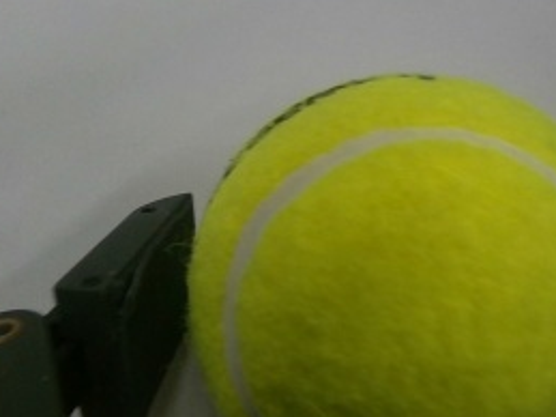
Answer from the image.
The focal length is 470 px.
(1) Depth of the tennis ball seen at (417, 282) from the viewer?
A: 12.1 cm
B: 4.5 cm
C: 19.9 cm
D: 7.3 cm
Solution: B
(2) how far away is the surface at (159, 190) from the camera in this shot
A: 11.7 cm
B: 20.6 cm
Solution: A
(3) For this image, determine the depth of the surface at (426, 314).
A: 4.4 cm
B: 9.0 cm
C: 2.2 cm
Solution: A
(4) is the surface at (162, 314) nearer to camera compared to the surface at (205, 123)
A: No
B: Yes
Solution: B
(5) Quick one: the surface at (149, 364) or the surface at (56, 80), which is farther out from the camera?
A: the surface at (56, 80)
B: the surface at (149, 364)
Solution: A
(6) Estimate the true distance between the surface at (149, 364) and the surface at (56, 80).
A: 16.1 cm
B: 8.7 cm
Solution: B
